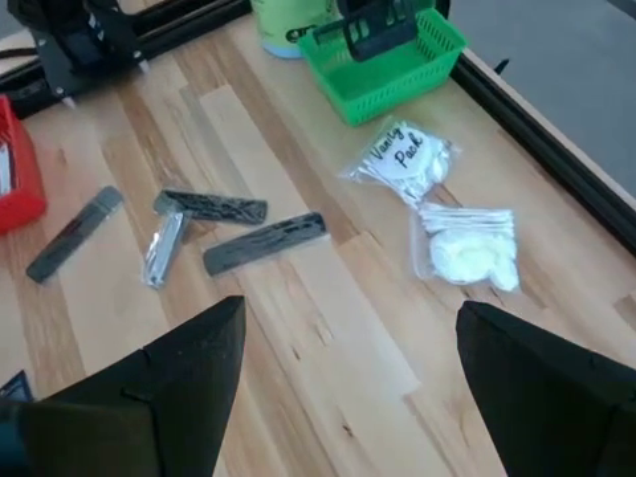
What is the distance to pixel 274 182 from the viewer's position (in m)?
0.468

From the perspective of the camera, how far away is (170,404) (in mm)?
63

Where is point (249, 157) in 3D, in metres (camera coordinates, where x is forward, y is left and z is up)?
(0.486, 0.077, 0.092)

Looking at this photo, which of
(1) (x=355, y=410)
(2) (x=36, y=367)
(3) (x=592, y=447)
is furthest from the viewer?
(2) (x=36, y=367)

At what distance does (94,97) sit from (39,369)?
347mm

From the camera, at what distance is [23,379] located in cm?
39.4

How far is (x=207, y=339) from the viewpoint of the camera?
0.079m

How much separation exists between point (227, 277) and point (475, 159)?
28.4cm

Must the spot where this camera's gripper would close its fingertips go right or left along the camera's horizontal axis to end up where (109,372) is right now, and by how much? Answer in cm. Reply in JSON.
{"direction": "left", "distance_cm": 4.1}

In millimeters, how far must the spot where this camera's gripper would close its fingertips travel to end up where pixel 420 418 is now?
284

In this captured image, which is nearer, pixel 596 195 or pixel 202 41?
pixel 596 195

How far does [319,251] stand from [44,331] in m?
0.283

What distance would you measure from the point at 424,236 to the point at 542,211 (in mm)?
118

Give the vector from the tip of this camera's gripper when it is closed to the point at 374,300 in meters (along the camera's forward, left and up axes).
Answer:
(0.290, -0.043, -0.038)

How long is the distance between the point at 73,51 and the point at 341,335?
18.69 inches

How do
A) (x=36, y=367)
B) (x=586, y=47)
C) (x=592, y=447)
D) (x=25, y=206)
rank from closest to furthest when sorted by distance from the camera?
(x=592, y=447) → (x=36, y=367) → (x=25, y=206) → (x=586, y=47)

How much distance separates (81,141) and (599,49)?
181.6 centimetres

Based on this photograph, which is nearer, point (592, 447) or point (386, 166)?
point (592, 447)

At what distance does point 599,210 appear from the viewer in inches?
16.05

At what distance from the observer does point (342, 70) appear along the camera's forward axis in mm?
523

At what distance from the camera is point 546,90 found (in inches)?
60.74

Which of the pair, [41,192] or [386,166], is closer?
[386,166]

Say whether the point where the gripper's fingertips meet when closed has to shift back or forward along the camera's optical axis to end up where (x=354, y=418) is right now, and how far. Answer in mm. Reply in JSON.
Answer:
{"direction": "forward", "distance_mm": 247}

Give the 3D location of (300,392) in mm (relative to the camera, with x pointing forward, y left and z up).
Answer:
(369, 15, -133)

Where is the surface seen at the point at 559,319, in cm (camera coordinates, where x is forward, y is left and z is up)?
(37.5, -21.0, -7.1)

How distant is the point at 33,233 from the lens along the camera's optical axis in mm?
469

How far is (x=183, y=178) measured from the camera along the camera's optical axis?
482 mm
